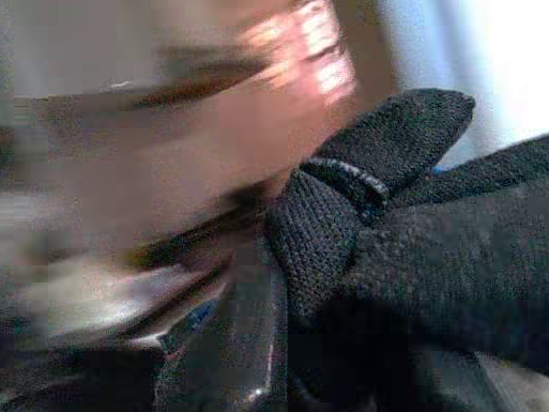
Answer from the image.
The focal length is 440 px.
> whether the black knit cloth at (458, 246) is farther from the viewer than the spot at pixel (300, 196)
No.
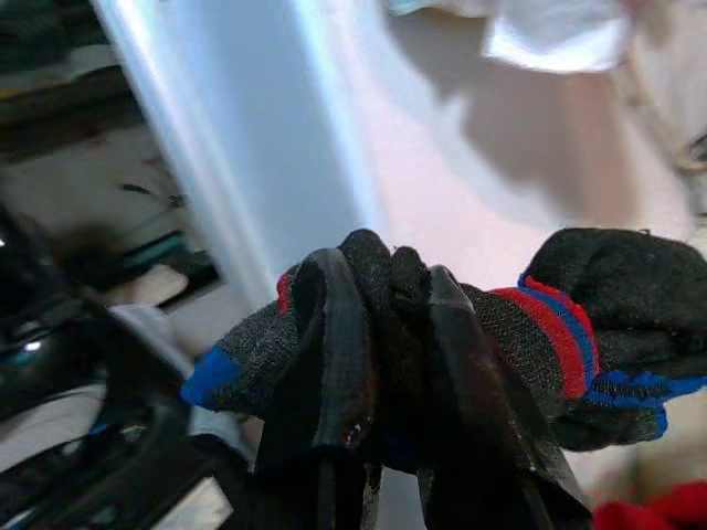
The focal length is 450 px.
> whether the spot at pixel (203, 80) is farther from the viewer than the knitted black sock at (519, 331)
Yes.
